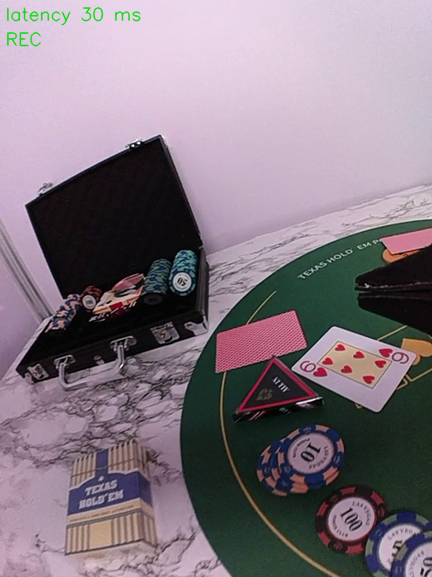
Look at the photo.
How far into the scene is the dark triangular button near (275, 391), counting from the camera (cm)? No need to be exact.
~23 cm.
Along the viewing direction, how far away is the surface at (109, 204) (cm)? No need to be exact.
~50 cm.
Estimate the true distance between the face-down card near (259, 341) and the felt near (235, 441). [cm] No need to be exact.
~11 cm.
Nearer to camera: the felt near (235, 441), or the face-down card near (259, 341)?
The felt.
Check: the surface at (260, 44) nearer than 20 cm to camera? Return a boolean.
False
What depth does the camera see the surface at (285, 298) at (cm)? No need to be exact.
~35 cm.
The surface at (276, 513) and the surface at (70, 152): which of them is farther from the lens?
The surface at (70, 152).
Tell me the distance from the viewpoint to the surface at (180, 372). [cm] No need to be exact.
~31 cm.
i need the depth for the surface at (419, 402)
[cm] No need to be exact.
~17 cm.
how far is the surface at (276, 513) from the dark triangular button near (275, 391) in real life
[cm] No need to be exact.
~9 cm.
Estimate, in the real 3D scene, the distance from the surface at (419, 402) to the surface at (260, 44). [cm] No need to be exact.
~55 cm.
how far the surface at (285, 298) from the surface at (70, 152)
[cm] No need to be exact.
~47 cm.
